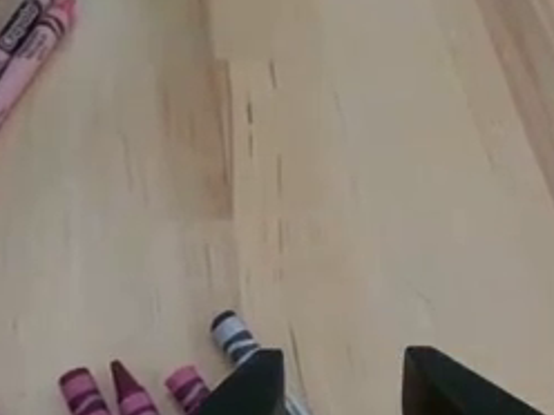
What's the camera depth reading for the point at (211, 137)? Roughly is fine.
=> 247 millimetres
The point at (195, 311) is less than 500 millimetres from camera, true?
=> Yep
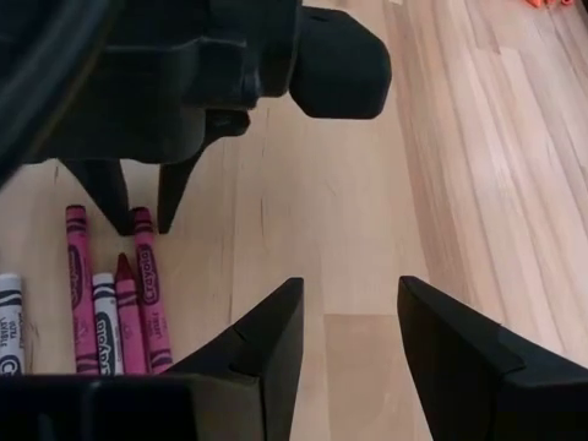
What's the camera depth reading for the point at (566, 212)? Roughly is fine.
=> 281 millimetres
The point at (513, 228) is less than 200 millimetres from camera, true?
=> Nope
